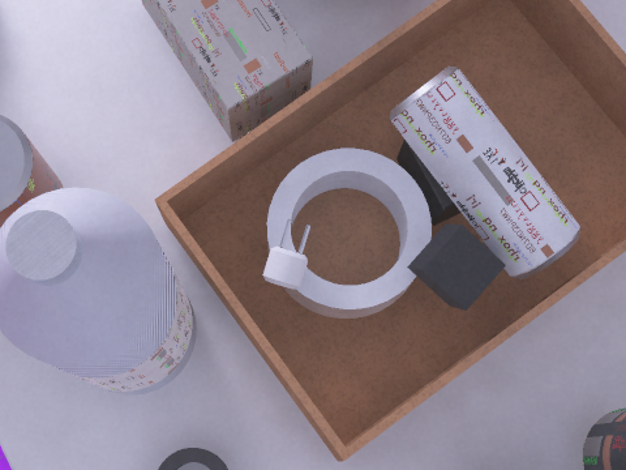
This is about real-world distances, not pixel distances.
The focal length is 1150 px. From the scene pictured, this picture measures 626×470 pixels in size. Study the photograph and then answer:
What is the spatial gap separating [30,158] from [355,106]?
24.4 cm

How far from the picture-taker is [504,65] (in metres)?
0.823

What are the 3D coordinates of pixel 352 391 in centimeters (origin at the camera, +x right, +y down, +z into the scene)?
(2.6, 10.5, 77.4)

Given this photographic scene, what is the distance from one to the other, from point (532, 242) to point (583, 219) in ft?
0.354

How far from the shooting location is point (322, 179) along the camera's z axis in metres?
0.762

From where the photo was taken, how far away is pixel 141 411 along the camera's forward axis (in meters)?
0.770

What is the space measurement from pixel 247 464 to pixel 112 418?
96 millimetres

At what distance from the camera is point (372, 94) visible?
2.676ft

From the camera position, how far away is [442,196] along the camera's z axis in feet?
2.451

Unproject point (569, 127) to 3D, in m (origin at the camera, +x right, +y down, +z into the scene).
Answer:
(0.179, -0.075, 0.815)

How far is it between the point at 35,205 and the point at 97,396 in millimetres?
261

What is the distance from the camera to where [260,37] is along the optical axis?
0.745m

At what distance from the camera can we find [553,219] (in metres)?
0.711

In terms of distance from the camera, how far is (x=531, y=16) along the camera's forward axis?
0.820 meters

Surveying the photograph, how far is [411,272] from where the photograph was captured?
74.3 cm

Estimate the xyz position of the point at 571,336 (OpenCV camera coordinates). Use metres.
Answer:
(0.174, 0.068, 0.789)
